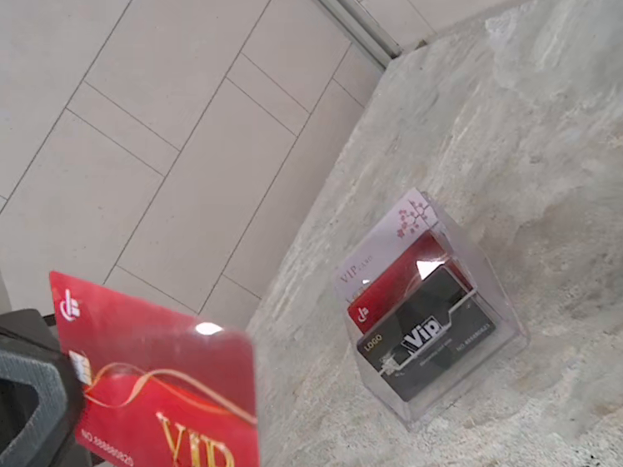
Is a gripper opening of 4 cm too small to fit around the black VIP card at [437, 325]? Answer yes or no.
=> yes
To place the red VIP card at [165, 370] at the black VIP card at [437, 325], which direction across the image would it travel, left or right?
=> right
Which is true of the red VIP card at [165, 370] compared with the black VIP card at [437, 325]: it is farther from the camera, or it is closer to the camera?
=> closer
